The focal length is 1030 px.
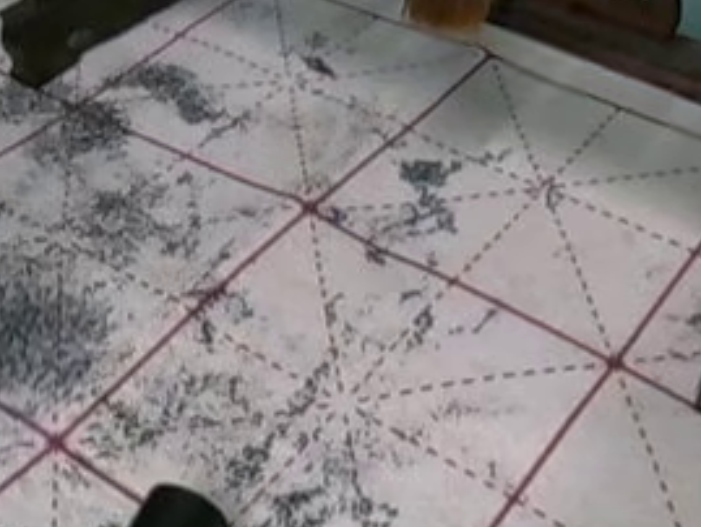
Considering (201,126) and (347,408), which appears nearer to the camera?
(347,408)

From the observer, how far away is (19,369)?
0.889ft

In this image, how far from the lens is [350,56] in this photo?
369 mm

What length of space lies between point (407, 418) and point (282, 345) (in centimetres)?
4.1

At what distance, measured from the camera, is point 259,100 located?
35.2 centimetres

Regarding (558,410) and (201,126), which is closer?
(558,410)

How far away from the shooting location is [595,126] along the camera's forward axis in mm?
334

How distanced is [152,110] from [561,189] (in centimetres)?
13.7

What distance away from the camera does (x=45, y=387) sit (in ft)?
0.873

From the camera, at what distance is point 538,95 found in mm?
347

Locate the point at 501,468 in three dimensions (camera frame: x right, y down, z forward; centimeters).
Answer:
(3.6, 4.9, 24.0)

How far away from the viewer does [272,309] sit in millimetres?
281

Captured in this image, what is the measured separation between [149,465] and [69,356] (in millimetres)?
44

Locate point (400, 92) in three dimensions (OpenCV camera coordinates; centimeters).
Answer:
(1.7, -5.6, 35.2)

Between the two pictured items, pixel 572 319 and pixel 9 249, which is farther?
pixel 9 249

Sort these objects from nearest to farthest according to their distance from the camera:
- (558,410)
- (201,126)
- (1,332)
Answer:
(558,410), (1,332), (201,126)

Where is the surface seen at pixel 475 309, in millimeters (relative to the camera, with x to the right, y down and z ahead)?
(34, 13, 277)

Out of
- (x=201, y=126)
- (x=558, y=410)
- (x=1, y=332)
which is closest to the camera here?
(x=558, y=410)

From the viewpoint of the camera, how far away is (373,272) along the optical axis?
289mm

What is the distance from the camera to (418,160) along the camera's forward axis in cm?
32.5

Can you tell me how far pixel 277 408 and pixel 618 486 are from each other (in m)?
0.086

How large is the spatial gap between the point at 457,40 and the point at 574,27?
0.105m

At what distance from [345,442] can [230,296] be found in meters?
0.059
